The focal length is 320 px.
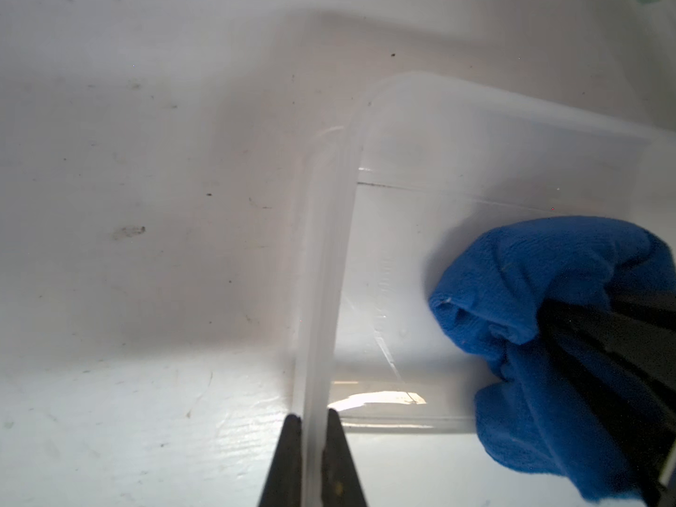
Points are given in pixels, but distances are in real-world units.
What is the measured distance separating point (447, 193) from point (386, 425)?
0.10 meters

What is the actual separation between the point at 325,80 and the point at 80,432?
0.17 meters

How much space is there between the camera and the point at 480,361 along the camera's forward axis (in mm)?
158

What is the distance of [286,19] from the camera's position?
0.421 ft

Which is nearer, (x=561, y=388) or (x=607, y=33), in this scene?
(x=561, y=388)

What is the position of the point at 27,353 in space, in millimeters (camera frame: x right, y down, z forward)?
(-120, 36, 109)

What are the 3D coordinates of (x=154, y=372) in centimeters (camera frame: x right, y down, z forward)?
(-7.6, 4.6, 12.4)

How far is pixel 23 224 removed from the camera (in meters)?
0.11

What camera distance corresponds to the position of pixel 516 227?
14.2cm

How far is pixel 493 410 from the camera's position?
0.486 feet

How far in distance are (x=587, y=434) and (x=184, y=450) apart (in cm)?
15.4

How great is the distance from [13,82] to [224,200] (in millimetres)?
85

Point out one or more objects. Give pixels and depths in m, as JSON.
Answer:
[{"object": "cloth", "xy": [538, 289], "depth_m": 0.132}]

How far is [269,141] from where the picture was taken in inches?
5.13

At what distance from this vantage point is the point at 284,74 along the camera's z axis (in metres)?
0.13

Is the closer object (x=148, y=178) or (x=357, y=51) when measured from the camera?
(x=148, y=178)

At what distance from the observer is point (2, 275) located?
105 millimetres
